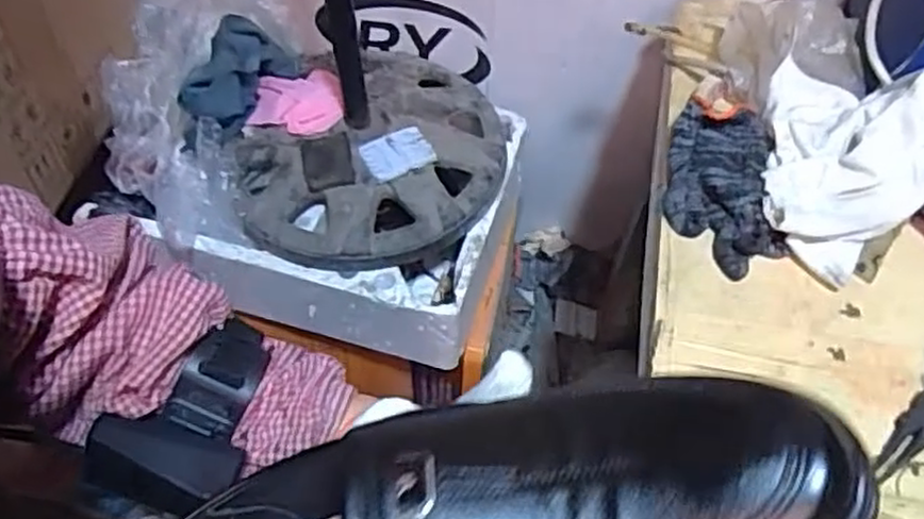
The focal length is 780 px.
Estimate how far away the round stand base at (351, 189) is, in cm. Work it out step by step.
Edge pixels: (233, 157), (507, 157)
Real size ≈ 27.8 cm
Size in the image = 507 - 233 = 274 px
Depth = focal length * real size / size in the image = 780 * 27.8 / 274 = 79.1 cm
